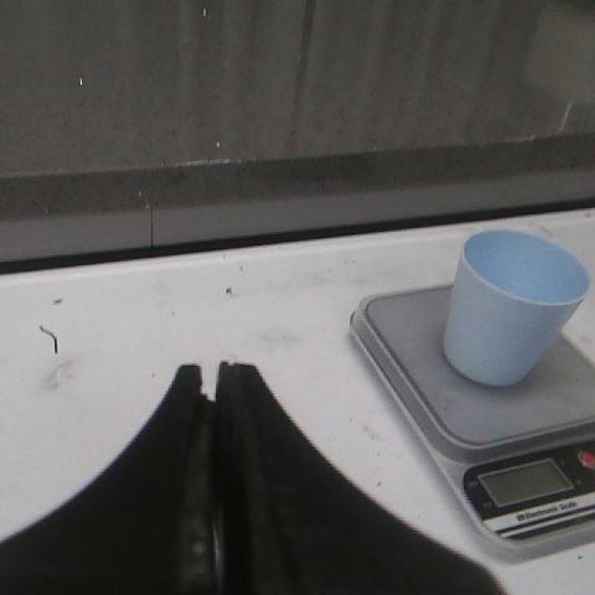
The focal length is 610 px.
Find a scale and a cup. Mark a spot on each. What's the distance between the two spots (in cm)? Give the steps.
Scale: at (523, 451), depth: about 38.9 cm
Cup: at (501, 346), depth: about 38.0 cm
Difference across the image: about 7.0 cm
Depth difference = 38.9 - 38.0 = 0.9 cm
Total distance = sqrt(difference across the image^2 + depth difference^2) = sqrt(7.0^2 + 0.9^2) = 7.1 cm
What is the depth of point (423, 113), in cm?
62.5
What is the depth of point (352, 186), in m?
0.575
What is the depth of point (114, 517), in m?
0.067
